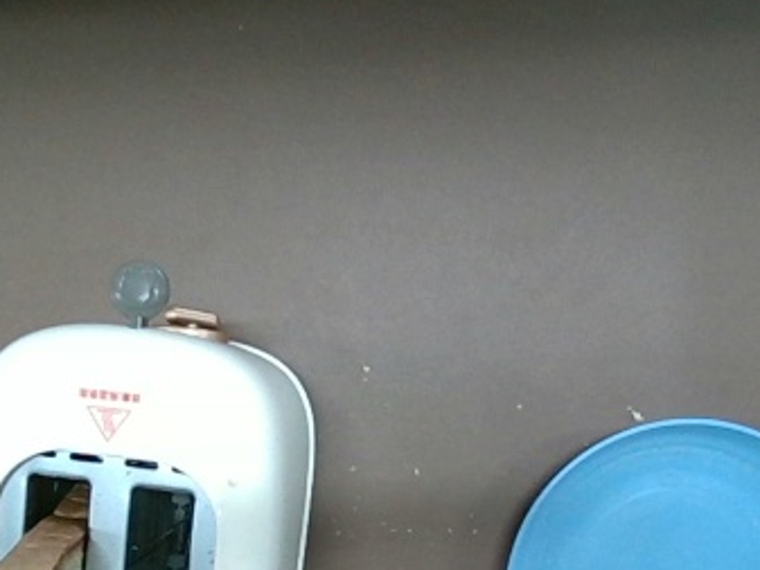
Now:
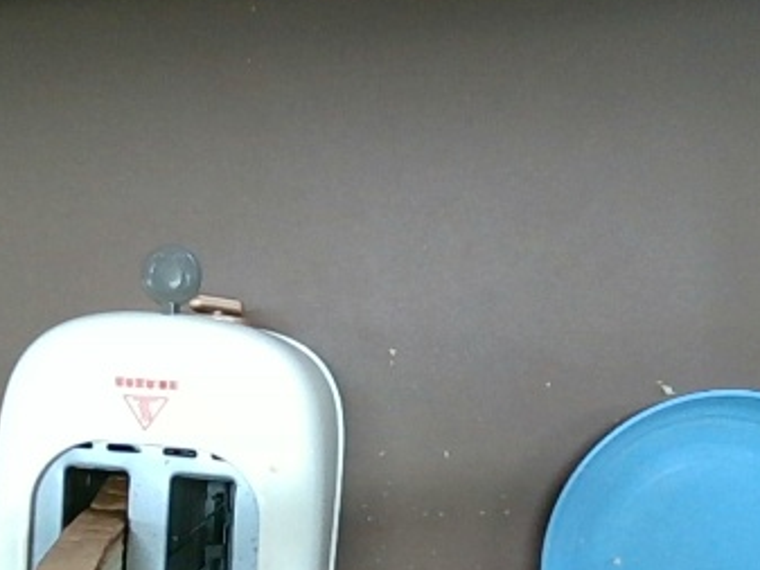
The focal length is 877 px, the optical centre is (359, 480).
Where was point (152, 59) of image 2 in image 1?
[139, 73]
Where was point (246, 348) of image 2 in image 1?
[210, 363]
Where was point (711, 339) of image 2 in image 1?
[681, 367]
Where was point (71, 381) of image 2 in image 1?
[36, 390]
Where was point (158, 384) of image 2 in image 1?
[122, 396]
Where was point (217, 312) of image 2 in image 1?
[192, 324]
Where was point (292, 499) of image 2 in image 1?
[249, 513]
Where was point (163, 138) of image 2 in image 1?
[147, 151]
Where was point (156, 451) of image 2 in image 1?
[118, 462]
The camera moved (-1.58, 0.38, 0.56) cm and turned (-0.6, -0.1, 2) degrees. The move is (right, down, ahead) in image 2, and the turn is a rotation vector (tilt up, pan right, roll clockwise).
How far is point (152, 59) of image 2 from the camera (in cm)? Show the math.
In image 1: (139, 73)
Lens distortion: small
Without the rotation = (139, 73) rotated by (0.6, 0.1, -2) degrees = (125, 70)
Parallax in x = 125 − 152 = -27 px
Pixels from centre = 125 − 359 = -234 px
Depth = (focal length × move right − pixels from centre × move ahead) ÷ parallax = (877 × (-1.58) − (-234) × 0.56) ÷ (-27) = (-1385.66 − (-131.04)) ÷ (-27) = -1254.62 ÷ (-27) = 46.5 cm
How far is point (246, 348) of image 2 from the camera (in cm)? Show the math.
In image 1: (210, 363)
Lens distortion: small
Without the rotation = (210, 363) rotated by (0.6, 0.1, -2) degrees = (207, 359)
Parallax in x = 207 − 246 = -39 px
Pixels from centre = 207 − 359 = -152 px
Depth = (focal length × move right − pixels from centre × move ahead) ÷ parallax = (877 × (-1.58) − (-152) × 0.56) ÷ (-39) = (-1385.66 − (-85.12)) ÷ (-39) = -1300.54 ÷ (-39) = 33.3 cm
